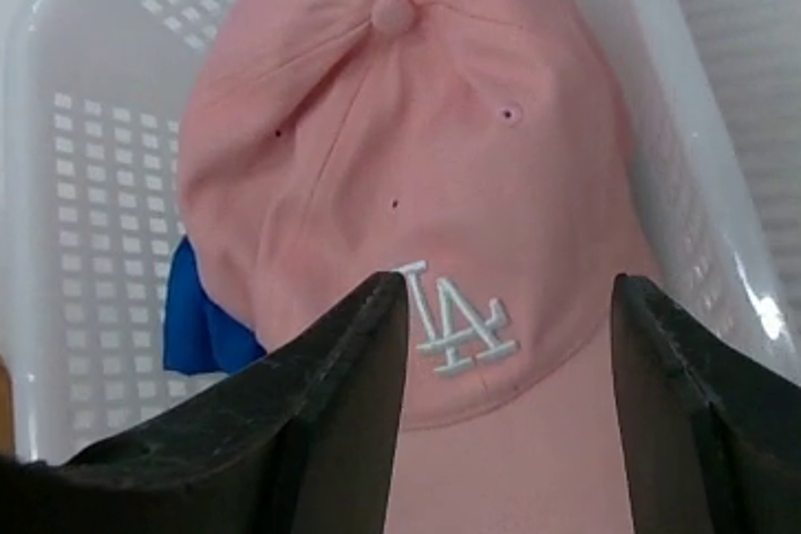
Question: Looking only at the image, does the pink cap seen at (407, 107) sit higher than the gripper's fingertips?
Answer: Yes.

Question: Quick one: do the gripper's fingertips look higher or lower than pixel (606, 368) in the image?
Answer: The gripper's fingertips are higher in the image.

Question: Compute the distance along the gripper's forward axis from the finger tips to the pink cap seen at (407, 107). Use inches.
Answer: 5.0 in.

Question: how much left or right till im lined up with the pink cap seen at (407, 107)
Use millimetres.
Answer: For the pink cap seen at (407, 107): 32 mm left.

